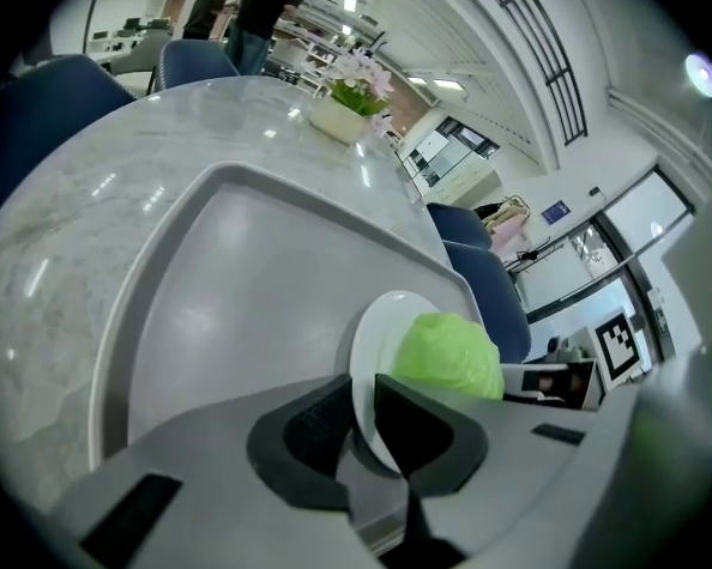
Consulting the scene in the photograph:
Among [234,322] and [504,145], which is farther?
[504,145]

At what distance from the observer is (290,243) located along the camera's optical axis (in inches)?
5.52

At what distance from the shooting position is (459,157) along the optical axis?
3569 millimetres

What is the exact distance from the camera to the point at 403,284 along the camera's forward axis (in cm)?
20.4

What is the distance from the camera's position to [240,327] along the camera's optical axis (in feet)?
0.302

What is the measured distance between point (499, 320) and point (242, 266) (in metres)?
0.439

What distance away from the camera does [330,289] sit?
5.65 inches

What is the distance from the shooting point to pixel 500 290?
1.146 ft

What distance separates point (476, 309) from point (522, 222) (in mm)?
3204

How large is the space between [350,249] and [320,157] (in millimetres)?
225

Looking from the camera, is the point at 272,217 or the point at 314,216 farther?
the point at 314,216

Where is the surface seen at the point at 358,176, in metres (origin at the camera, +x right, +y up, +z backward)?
(0.005, 0.214, -0.331)

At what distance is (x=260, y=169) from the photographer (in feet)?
0.432

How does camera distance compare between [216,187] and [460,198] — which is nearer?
[216,187]

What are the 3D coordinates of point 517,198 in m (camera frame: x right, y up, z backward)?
(2.646, 1.461, -2.241)

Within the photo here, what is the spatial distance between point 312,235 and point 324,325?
0.266 ft

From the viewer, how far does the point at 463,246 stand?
45.0 cm
